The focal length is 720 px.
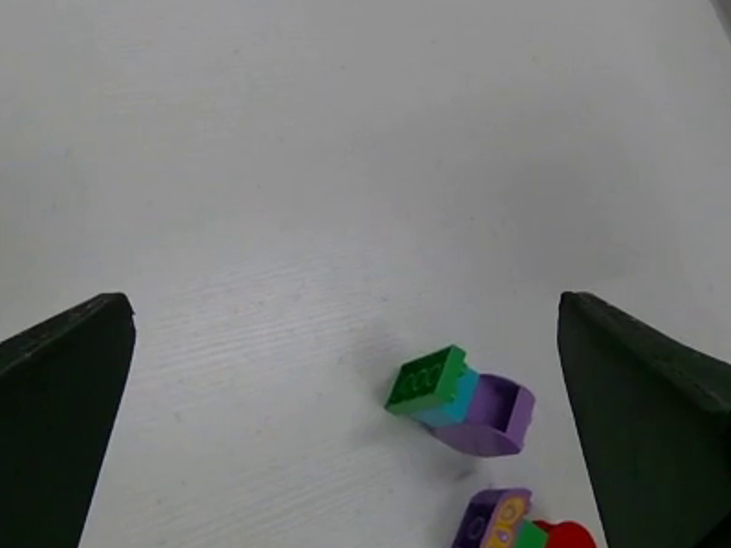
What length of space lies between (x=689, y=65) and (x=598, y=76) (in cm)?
12.2

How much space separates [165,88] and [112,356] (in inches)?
13.08

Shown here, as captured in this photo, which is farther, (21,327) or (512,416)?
(512,416)

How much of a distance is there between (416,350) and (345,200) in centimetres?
10.7

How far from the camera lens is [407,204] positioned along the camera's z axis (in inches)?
19.12

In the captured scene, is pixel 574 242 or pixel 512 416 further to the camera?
pixel 574 242

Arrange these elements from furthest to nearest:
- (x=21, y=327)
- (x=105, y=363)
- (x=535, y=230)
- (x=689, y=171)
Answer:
(x=689, y=171) → (x=535, y=230) → (x=21, y=327) → (x=105, y=363)

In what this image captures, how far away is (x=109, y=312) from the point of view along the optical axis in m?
0.142

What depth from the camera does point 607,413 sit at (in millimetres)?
122

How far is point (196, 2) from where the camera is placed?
46.5 cm

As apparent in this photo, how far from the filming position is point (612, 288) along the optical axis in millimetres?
537

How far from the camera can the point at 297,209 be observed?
45.2 centimetres

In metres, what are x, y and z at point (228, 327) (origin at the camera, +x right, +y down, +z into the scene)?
(-0.078, 0.030, 0.413)

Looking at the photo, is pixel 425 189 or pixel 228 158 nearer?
pixel 228 158

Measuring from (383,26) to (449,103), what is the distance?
0.247 feet

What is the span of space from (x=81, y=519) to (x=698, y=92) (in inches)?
26.27

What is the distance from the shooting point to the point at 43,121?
403 mm

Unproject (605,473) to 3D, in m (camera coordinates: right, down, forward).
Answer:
(0.041, 0.034, 0.124)

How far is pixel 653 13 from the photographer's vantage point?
0.660 metres

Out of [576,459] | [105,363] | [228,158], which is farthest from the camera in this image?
[576,459]

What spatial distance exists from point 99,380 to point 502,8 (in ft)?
1.739

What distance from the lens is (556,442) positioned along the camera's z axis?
18.87 inches

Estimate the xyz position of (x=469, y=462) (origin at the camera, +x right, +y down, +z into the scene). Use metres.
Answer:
(0.064, 0.116, 0.449)
